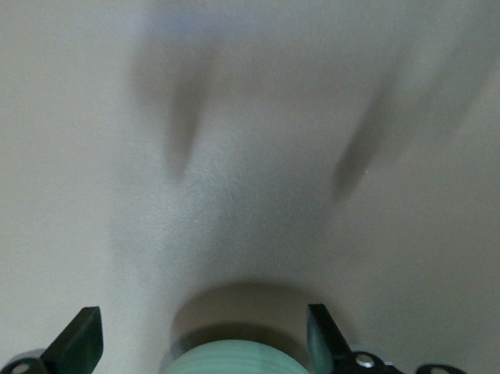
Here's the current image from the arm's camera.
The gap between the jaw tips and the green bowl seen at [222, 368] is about 2.8 inches.
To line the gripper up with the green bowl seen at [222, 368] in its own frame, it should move 0.3 inches right and 2.3 inches down.
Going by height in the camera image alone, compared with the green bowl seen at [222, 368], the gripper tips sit higher.
